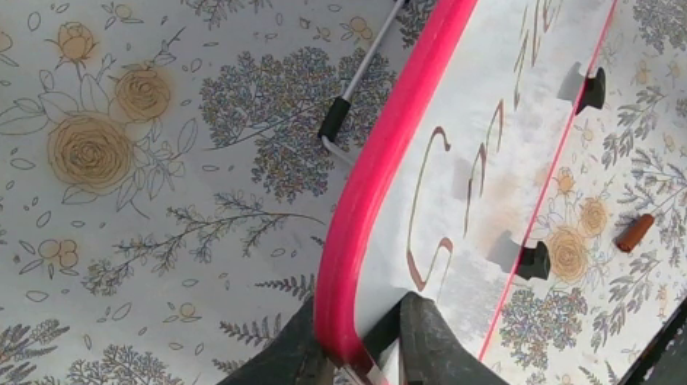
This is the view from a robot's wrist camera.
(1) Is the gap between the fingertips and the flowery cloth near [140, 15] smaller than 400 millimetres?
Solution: yes
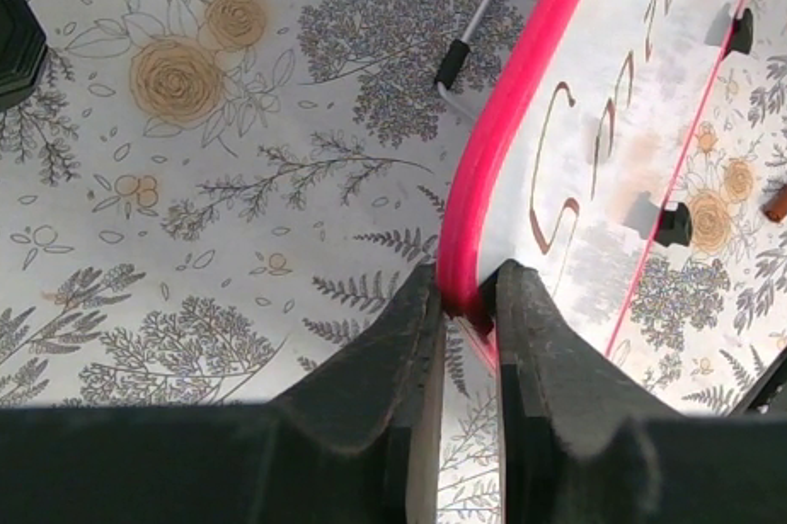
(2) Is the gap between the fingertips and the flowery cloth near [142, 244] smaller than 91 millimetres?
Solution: no
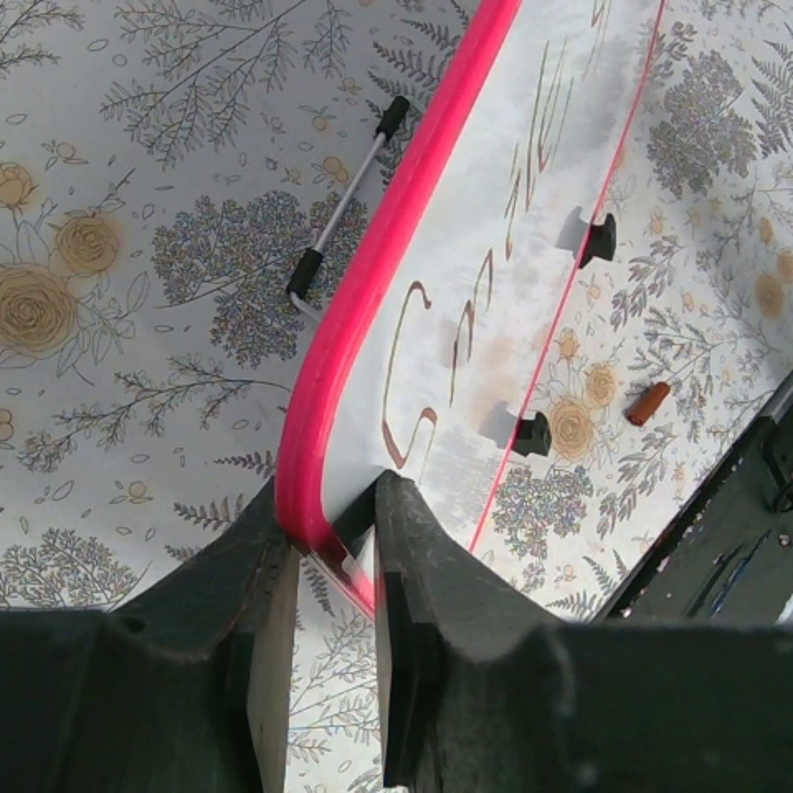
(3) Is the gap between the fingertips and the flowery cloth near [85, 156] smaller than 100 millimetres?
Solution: no
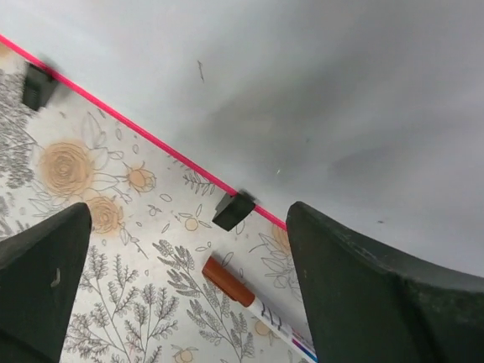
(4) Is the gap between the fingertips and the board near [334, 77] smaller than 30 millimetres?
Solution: no
